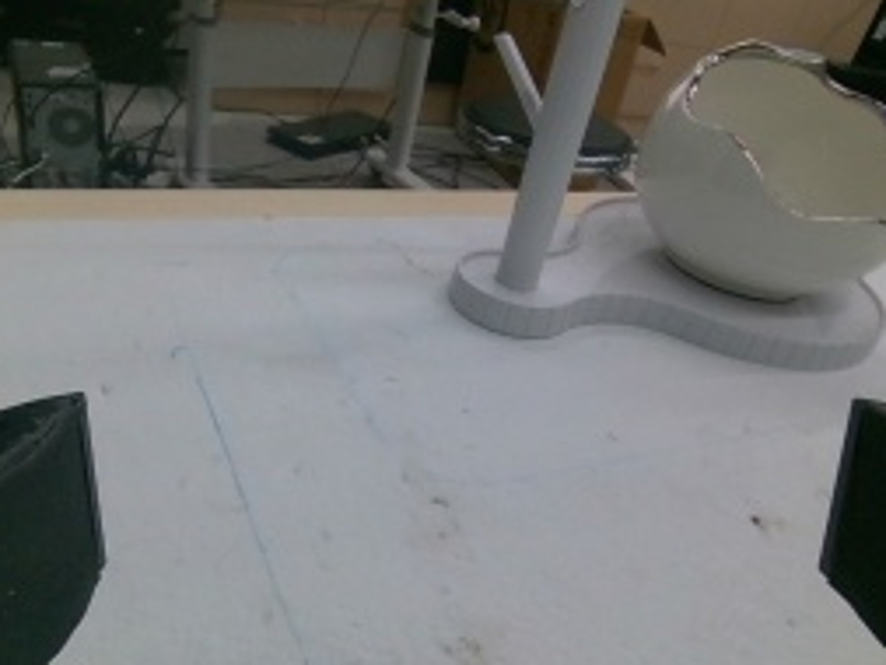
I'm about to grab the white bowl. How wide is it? 12.5cm
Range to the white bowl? 40.8cm
